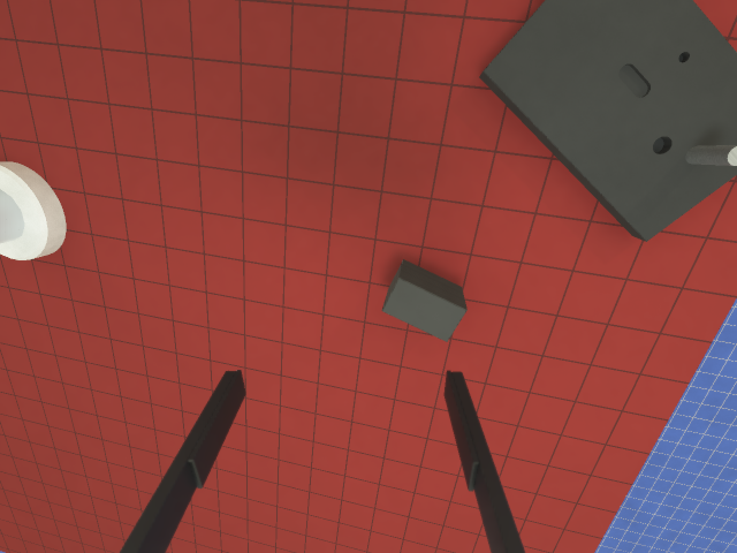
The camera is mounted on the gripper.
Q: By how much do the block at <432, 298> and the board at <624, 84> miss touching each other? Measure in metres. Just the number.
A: 0.11
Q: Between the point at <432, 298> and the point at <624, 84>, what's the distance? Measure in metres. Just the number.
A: 0.17
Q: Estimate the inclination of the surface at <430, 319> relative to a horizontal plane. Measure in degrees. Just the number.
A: 0
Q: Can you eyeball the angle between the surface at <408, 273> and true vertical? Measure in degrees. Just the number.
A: 0
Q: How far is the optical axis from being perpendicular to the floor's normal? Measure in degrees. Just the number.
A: 68
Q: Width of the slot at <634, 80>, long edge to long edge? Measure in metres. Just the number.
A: 0.01
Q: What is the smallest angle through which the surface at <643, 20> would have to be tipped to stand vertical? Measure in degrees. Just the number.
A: 90
